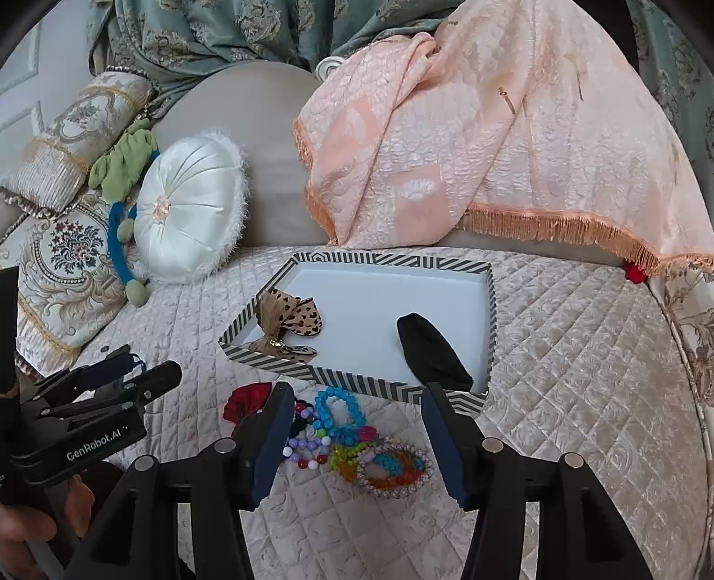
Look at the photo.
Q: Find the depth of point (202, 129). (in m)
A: Around 0.605 m.
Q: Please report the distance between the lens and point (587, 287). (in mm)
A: Around 361 mm.
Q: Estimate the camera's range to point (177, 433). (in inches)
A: Around 10.6 in.
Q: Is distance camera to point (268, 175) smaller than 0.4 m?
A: No.
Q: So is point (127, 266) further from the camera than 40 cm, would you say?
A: Yes.
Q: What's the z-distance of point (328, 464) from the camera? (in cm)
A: Around 22.6 cm.
